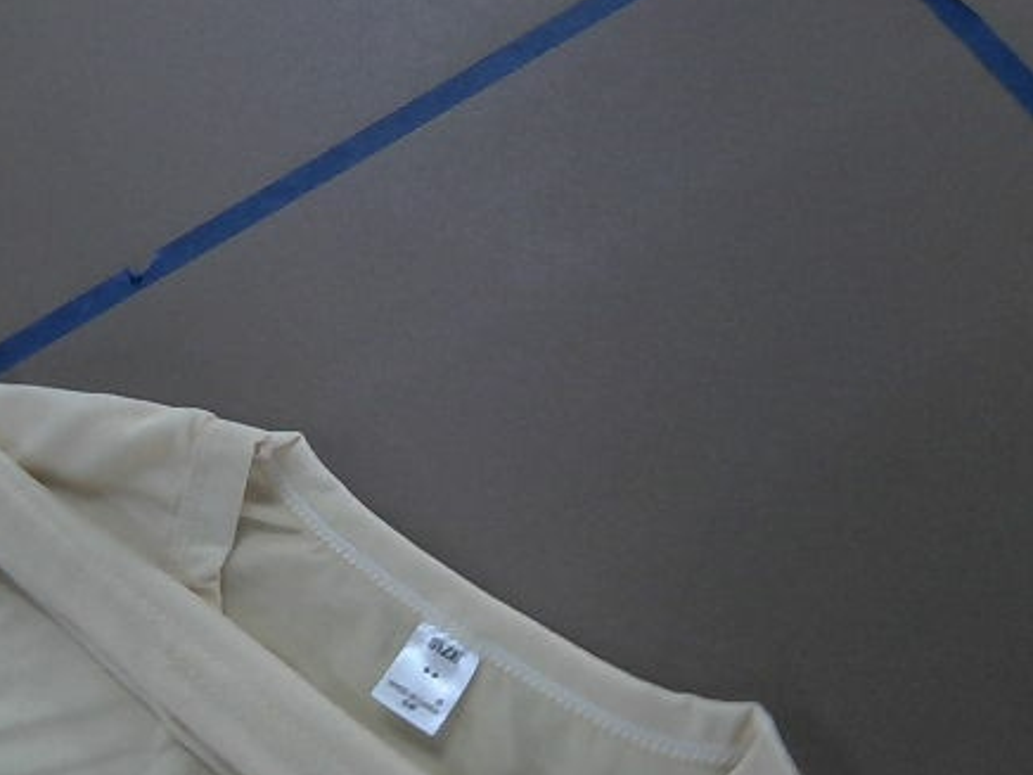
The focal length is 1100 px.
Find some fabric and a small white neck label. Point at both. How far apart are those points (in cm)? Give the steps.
Fabric: pixel (34, 655), depth ≈ 32.2 cm
Small white neck label: pixel (427, 676), depth ≈ 30.4 cm
Difference across the image ≈ 11.6 cm
Depth difference = 32.2 − 30.4 = 1.8 cm
Total distance = √(difference across the image² + depth difference²) = √(11.6² + 1.8²) = 11.7 cm
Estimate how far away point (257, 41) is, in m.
0.381
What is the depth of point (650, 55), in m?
0.357
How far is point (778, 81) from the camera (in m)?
0.348
